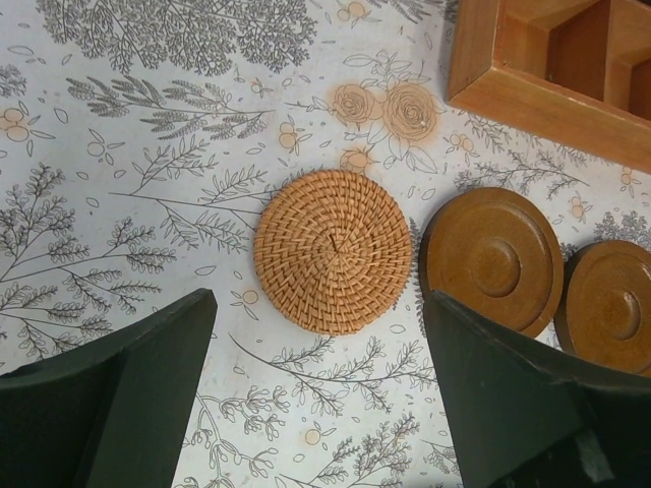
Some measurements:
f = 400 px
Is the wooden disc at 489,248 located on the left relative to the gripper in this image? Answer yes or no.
No
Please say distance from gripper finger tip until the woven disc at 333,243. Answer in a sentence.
The distance from the fingertips to the woven disc at 333,243 is 0.091 m.
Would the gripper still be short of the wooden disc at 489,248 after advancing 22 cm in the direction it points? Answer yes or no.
No
